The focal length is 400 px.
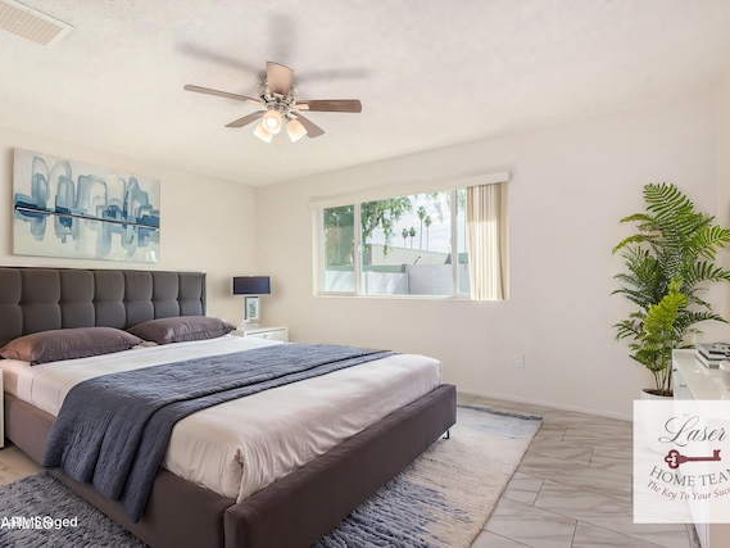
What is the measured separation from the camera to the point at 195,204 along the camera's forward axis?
15.9 feet

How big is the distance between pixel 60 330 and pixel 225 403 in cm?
221

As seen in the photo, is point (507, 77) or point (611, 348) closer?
point (507, 77)

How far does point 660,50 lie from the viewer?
2.35 meters

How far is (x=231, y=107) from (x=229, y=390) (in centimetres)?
216

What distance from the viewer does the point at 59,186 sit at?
369cm

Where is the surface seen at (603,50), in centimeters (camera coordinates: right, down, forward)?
(142, -132, 234)

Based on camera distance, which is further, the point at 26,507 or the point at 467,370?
the point at 467,370

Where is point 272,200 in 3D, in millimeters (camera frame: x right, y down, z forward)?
(-1269, -1007, 5500)

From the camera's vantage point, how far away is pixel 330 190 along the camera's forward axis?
4.96 metres

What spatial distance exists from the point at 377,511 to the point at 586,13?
108 inches

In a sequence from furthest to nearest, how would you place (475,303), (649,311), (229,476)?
(475,303)
(649,311)
(229,476)

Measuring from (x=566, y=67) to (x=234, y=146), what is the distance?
9.78 ft

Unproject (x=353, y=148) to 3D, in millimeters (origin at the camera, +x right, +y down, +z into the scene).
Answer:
(-116, -1283, 4065)

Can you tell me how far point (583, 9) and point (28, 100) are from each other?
3676 millimetres

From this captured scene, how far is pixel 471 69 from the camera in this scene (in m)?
2.54

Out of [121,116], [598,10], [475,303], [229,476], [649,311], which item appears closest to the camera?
[229,476]

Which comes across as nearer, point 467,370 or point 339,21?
point 339,21

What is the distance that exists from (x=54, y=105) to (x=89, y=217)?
1.17 meters

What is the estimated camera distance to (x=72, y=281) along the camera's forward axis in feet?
11.9

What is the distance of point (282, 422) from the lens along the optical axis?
5.68 ft

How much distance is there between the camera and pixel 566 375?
342cm

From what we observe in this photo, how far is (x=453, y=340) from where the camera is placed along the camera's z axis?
13.3 feet
